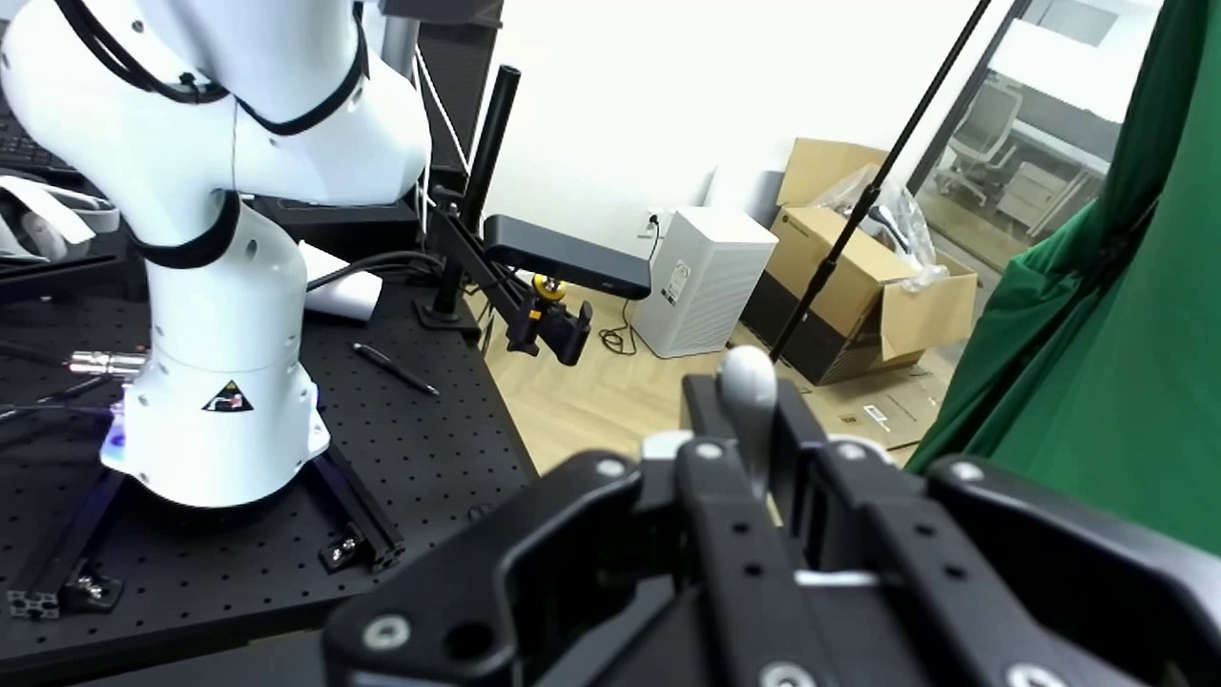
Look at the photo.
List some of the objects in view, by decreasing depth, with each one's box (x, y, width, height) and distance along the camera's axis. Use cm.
office chair: [935, 80, 88, 126], 382.1 cm
clear plastic bag: [812, 164, 136, 128], 295.5 cm
cardboard box: [805, 366, 140, 84], 270.9 cm
cardboard box: [742, 139, 235, 246], 250.7 cm
white air purifier: [632, 207, 145, 151], 231.3 cm
black keyboard: [0, 101, 80, 80], 99.2 cm
white paper roll: [299, 240, 84, 82], 91.0 cm
green curtain: [907, 0, 314, 553], 90.0 cm

